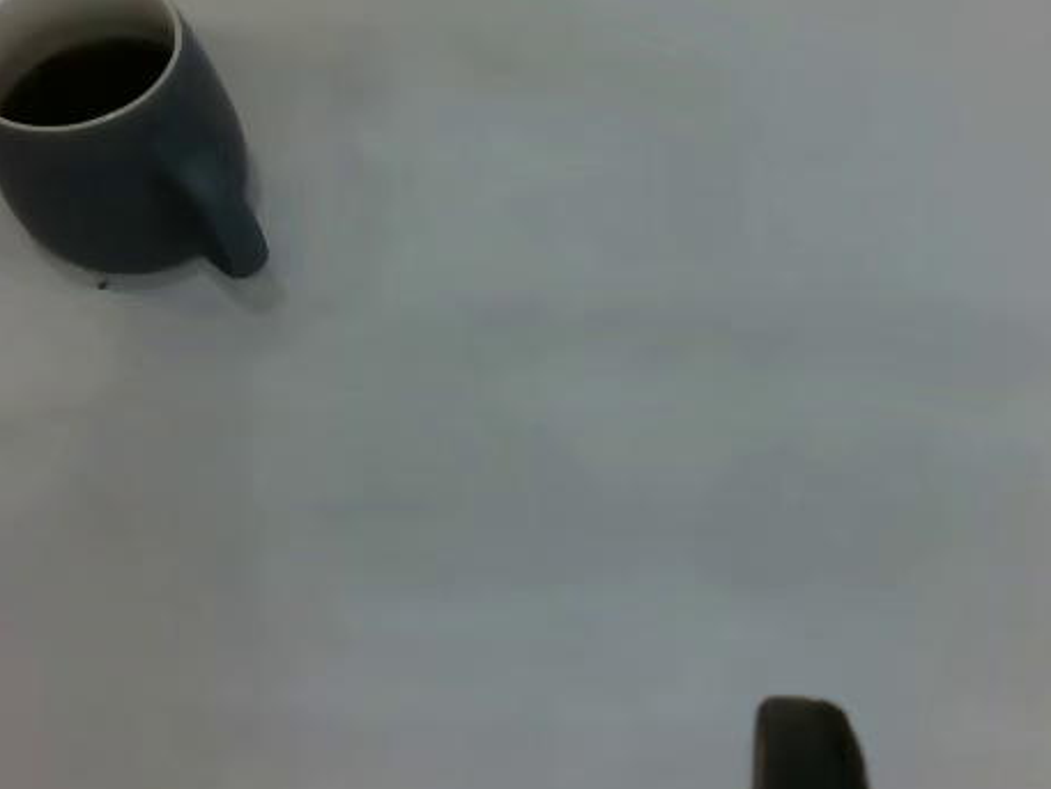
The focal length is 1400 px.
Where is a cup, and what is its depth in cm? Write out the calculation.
Pixel: (116, 65)
Opposite edges: (5, 197), (221, 89)
Size in the image = √((221 − 5)² + (197 − 89)²) = 241 px
True size ≈ 9.1 cm
Distance from the camera = focal length × true size / size in the image = 1400 × 9.1 / 241 = 52.9 cm
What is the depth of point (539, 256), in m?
0.566
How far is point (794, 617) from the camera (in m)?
0.490
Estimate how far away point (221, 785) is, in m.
0.460
